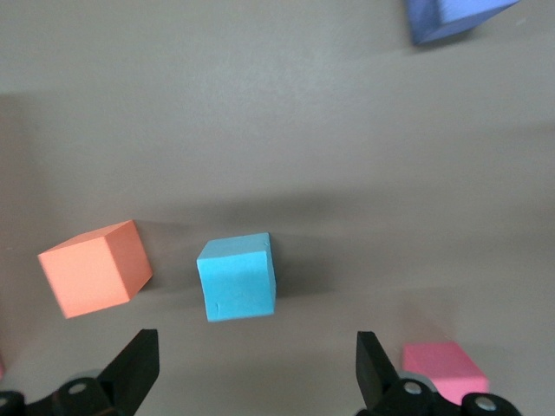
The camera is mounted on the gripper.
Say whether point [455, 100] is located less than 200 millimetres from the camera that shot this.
Nope.

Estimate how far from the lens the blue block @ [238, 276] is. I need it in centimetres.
28.8 centimetres.

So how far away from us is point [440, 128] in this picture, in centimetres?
32.3 centimetres.

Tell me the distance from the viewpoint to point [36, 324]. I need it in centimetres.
36.1 centimetres.

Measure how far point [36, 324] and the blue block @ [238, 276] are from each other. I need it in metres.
0.249 metres.

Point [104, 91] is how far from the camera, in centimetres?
31.1 centimetres.

